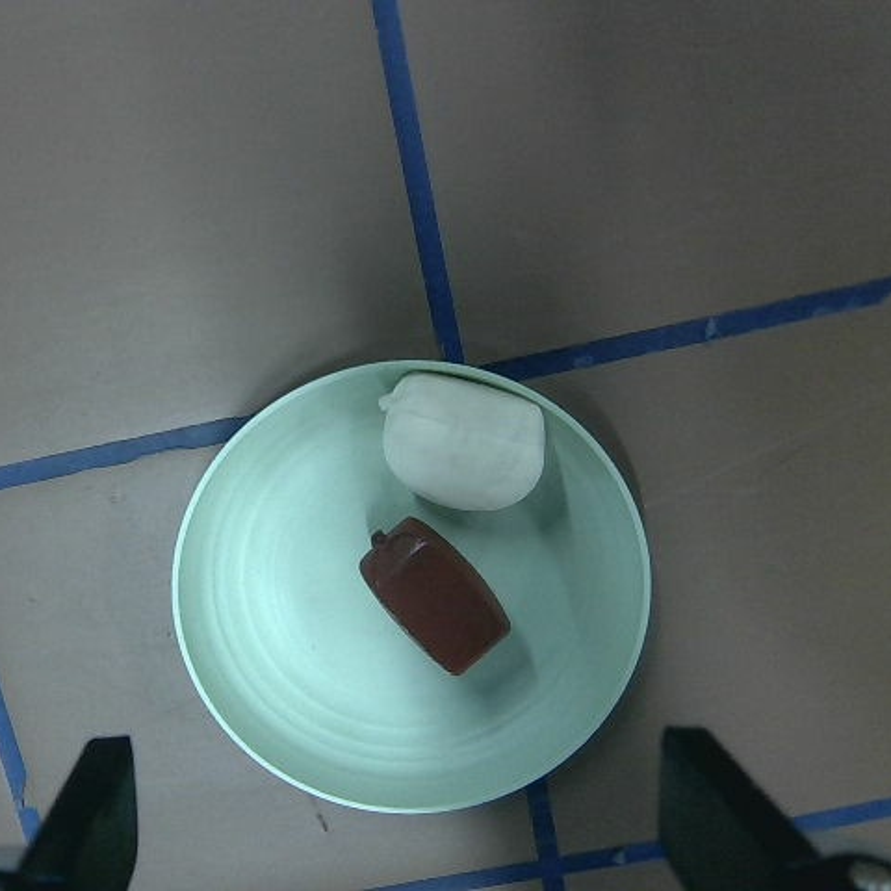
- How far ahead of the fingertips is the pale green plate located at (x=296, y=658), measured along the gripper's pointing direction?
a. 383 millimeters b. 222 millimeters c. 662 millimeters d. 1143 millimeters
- b
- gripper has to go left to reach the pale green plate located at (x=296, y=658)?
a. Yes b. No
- a
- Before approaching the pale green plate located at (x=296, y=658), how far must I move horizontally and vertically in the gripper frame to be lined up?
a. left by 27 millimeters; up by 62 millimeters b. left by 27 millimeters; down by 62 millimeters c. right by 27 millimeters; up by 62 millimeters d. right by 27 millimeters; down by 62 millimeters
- b
